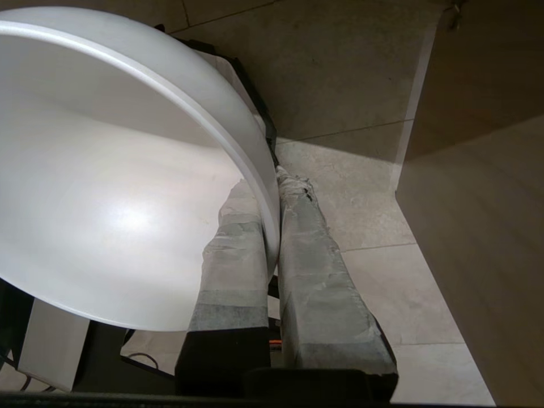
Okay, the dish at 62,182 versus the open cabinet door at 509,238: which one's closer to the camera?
The dish.
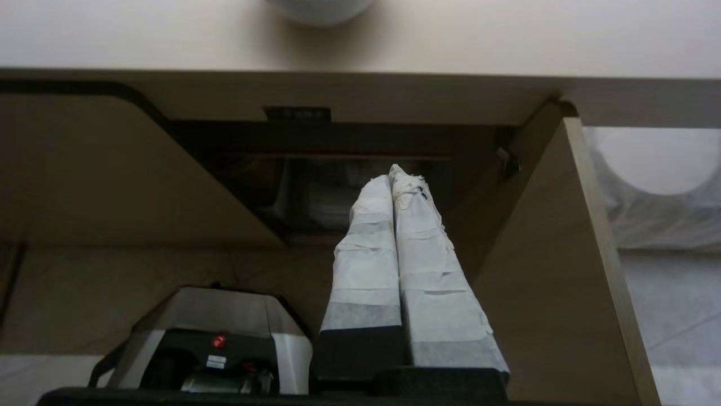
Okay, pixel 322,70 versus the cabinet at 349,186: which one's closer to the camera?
Pixel 322,70.
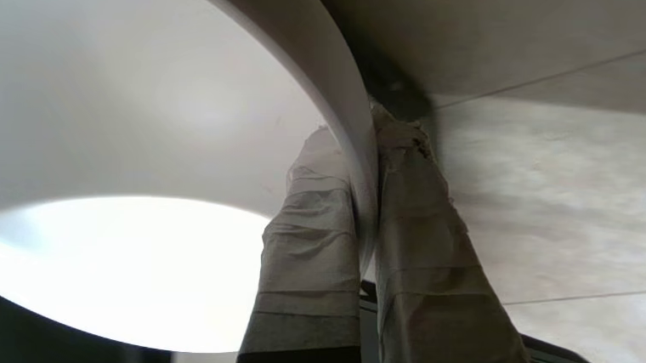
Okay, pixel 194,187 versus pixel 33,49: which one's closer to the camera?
Pixel 33,49.
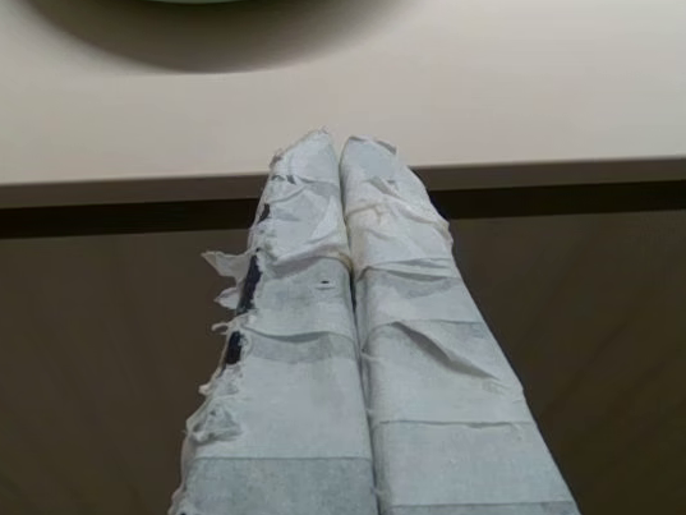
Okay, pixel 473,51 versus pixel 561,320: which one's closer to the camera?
Pixel 473,51.
